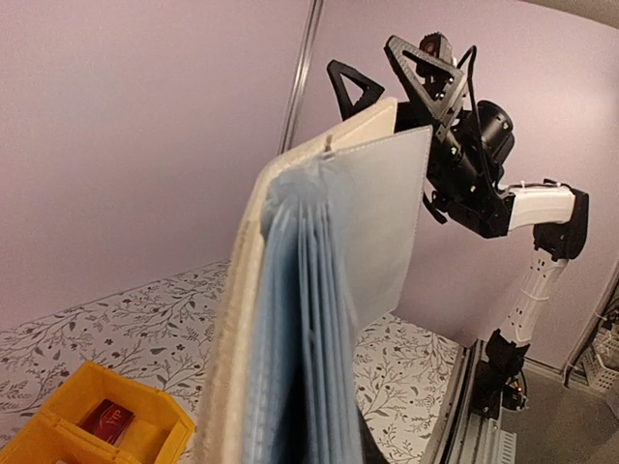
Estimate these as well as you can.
Range to the point at <307, 93>, in millimeters? A rough figure will do.
969 mm
How much distance lies between the point at <79, 88> and the point at <307, 93>, point to point, in millimeters? A rough figure will do.
675 mm
Give the depth of the point at <450, 187> relative to the camera. In millimeters, please. A rough figure will do.
343 mm
Give the depth of the point at <154, 31> relative to the camera. In millimeters, please. A rough figure will do.
533 mm
Report the depth value at the point at <79, 88>. In millimeters, please. A rough figure will do.
457 mm
distance camera the point at <74, 108>
In millimeters, please. A rough figure will do.
465 mm
